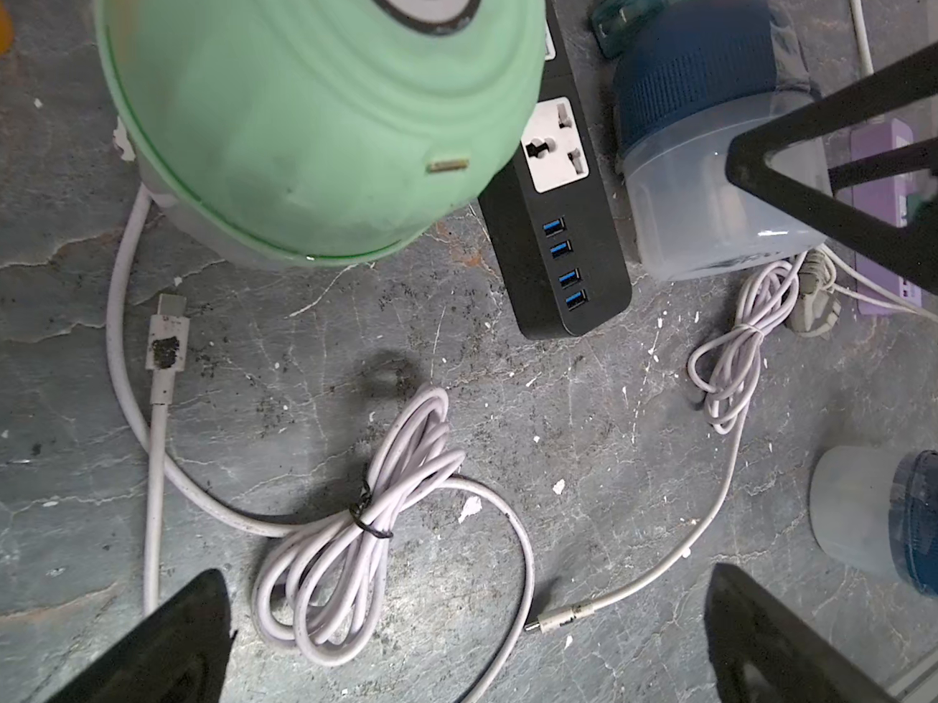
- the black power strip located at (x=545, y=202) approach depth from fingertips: 14 cm
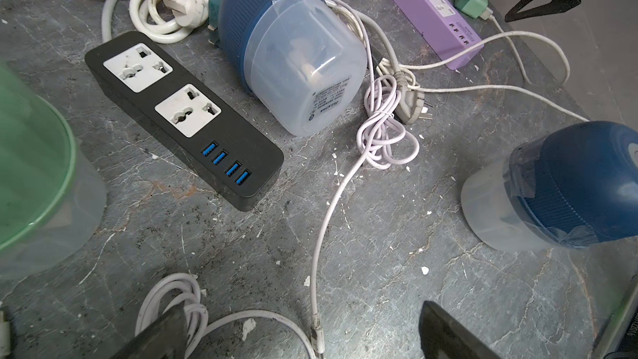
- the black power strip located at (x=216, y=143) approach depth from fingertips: 11 cm
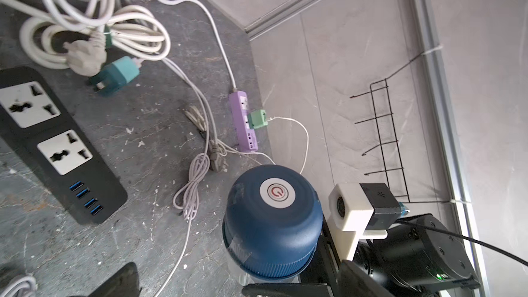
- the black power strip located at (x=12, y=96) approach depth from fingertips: 12 cm
